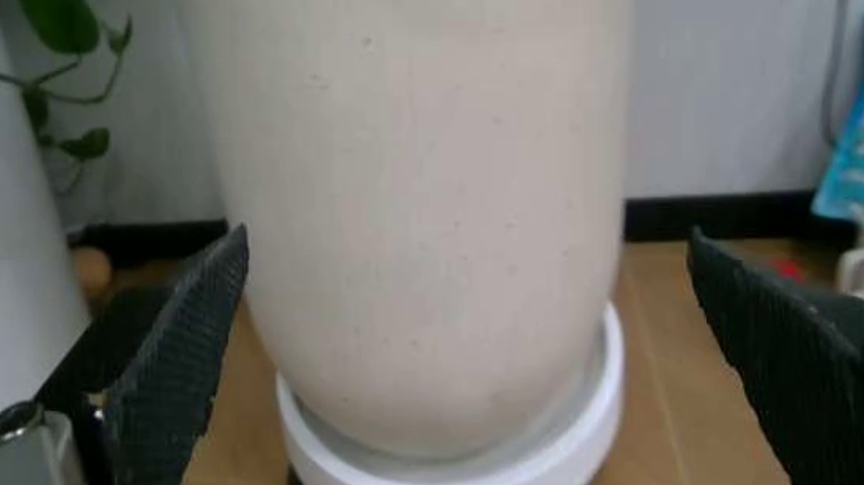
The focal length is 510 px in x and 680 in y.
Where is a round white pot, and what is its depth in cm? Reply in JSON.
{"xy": [408, 25], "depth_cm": 30.2}
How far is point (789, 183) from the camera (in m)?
0.821
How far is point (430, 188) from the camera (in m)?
0.336
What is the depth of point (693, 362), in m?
0.661
